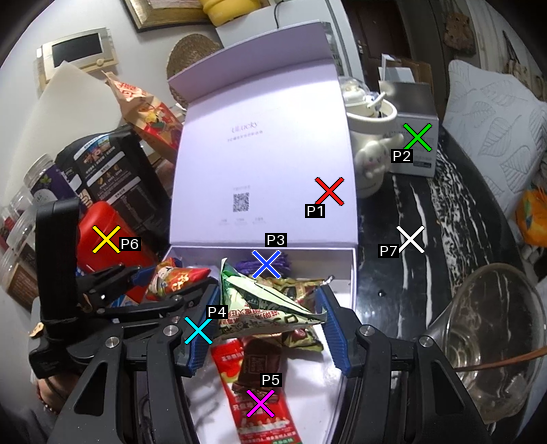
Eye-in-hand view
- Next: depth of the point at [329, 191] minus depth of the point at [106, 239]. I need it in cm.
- approximately -3.7 cm
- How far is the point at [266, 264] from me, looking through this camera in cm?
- approximately 20.4 cm
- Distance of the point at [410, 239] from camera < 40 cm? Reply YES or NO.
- YES
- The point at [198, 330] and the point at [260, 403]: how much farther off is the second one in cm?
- approximately 6.0 cm
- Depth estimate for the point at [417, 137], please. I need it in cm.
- approximately 22.6 cm
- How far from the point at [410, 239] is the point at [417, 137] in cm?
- approximately 15.5 cm
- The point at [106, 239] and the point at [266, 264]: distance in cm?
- approximately 21.0 cm
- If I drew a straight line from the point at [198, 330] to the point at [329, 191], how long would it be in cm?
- approximately 15.0 cm
